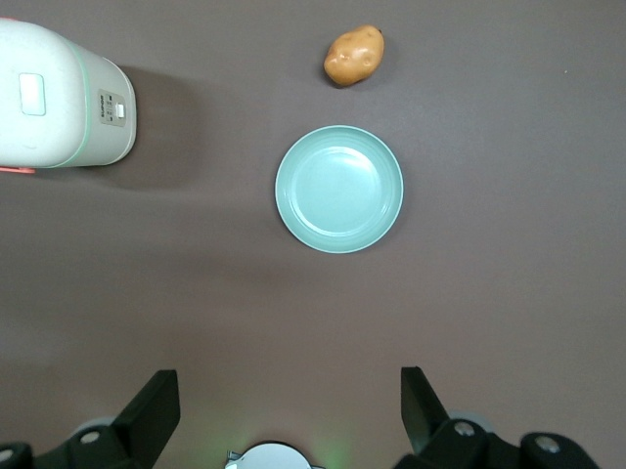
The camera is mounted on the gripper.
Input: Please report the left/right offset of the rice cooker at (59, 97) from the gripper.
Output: 285 millimetres left
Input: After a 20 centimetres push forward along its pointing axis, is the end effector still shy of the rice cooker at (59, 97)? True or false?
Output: true
